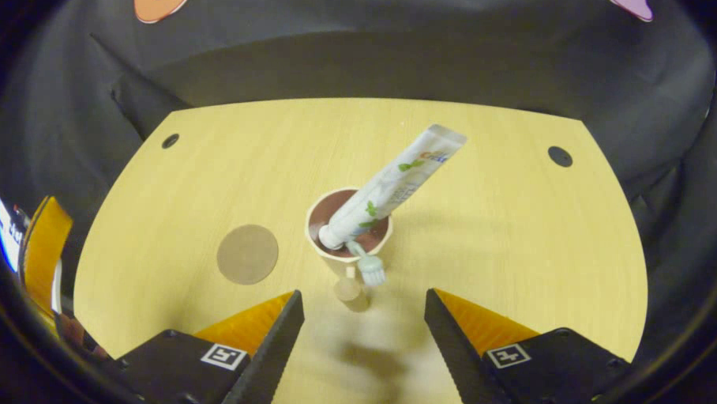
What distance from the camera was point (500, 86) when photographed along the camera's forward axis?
38.0 cm

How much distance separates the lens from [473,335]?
0.295 ft

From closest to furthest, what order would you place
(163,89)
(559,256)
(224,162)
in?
1. (559,256)
2. (224,162)
3. (163,89)

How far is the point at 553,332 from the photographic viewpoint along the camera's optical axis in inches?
2.76

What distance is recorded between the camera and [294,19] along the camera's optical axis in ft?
1.088

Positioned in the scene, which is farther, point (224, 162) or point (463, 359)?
point (224, 162)

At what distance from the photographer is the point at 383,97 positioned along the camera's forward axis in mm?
472

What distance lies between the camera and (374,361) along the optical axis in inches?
8.29

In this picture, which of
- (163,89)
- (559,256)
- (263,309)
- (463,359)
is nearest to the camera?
(463,359)

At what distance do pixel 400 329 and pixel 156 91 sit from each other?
0.853 metres

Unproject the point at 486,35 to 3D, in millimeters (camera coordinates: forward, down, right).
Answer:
(294, -300, 202)

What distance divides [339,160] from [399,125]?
129mm

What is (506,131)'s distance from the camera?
0.384m

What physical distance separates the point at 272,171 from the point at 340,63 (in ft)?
0.836

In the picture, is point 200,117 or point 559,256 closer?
point 559,256

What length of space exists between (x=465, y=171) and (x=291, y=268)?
27.1 centimetres

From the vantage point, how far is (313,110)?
47.8 centimetres

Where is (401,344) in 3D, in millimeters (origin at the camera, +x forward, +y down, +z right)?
(219, 159, 42)

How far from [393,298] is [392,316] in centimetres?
2.2

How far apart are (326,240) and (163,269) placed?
29.2cm

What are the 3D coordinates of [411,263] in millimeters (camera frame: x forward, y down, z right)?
(272, 76, 57)

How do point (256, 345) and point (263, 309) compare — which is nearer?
point (256, 345)

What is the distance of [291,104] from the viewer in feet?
1.649
